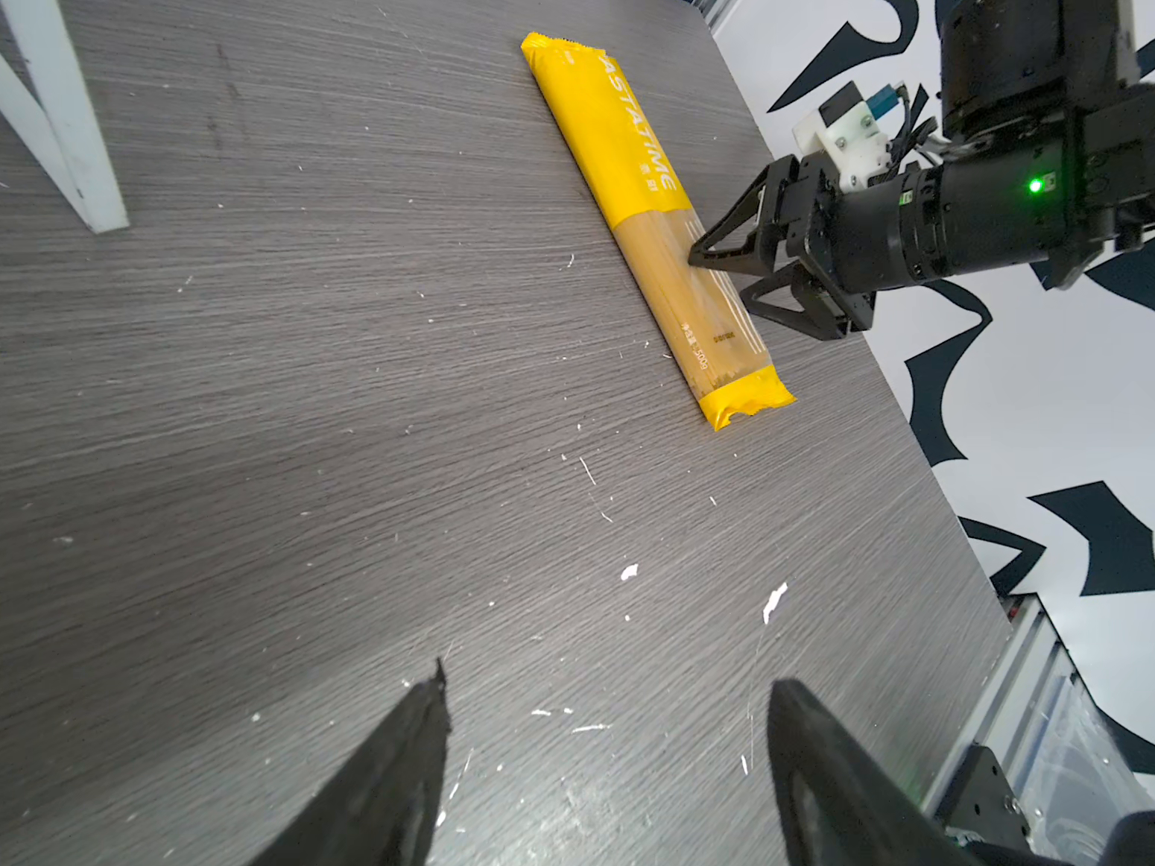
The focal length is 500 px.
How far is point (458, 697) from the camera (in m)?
0.210
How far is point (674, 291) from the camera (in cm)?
34.9
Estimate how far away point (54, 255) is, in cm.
19.1
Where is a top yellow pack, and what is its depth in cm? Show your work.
Pixel: (638, 190)
Edges: (556, 39), (752, 413)
Apparent size = sqrt((752 - 556)^2 + (413 - 39)^2) = 422 px
Real size: about 29.4 cm
Depth = focal length * real size / apparent size = 500 * 29.4 / 422 = 34.8 cm
